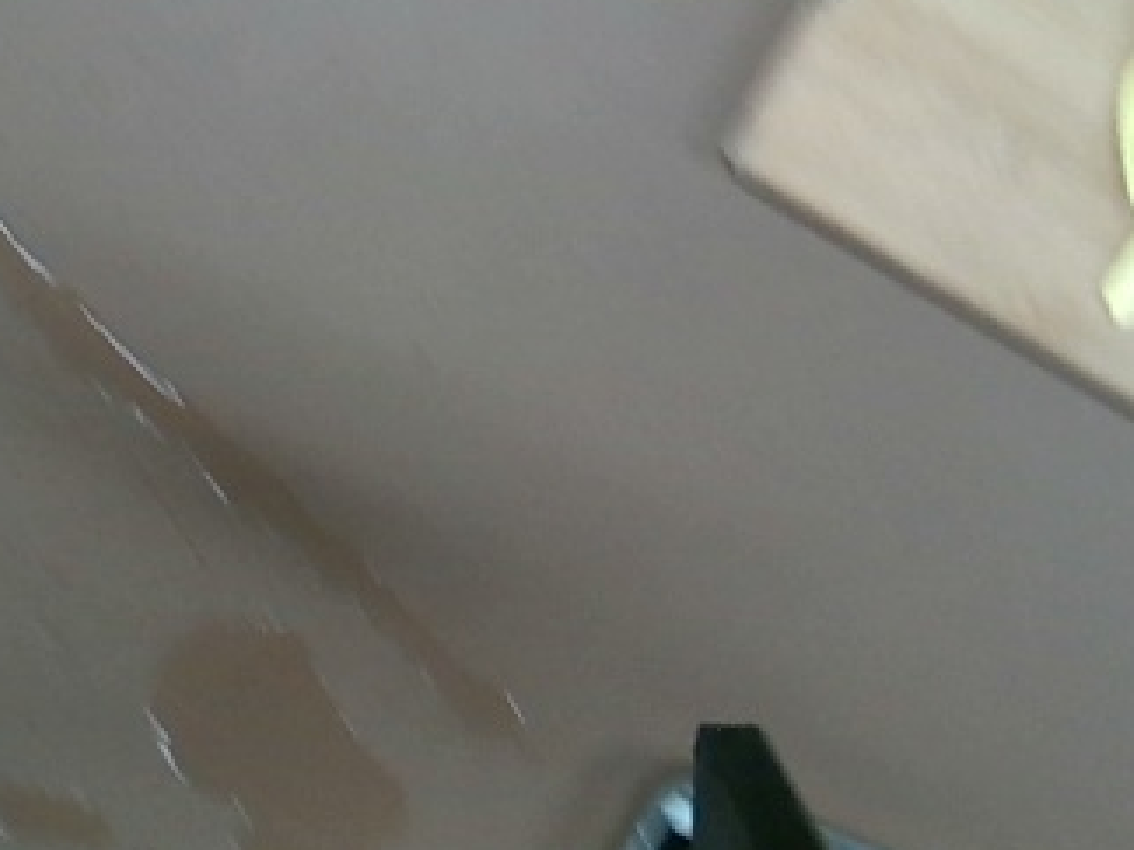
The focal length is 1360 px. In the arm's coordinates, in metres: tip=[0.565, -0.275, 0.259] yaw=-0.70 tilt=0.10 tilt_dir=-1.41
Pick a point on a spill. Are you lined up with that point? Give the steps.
Spill: pixel (253, 732)
Spot straight below the gripper: (292, 310)
Error right in the image ≈ -0.018 m
Error up in the image ≈ -0.140 m
Image right, in the arm's axes = (cos(yaw), sin(yaw)) = (cos(-0.70), sin(-0.70)) = (0.765, -0.644)
Image up, in the arm's axes = (-sin(yaw), cos(yaw)) = (0.644, 0.765)
Move = error right × image right + error up × image up = -0.018 × (0.765, -0.644) + (-0.140) × (0.644, 0.765) = (-0.104, -0.096) m
Target = tip + move = (0.565, -0.275) + (-0.104, -0.096) = (0.461, -0.371) m
Distance to move = √((-0.104)² + (-0.096)²) = 0.142 m
Lined up (within 0.02 m)? 0.142 ≥ 0.02, so no
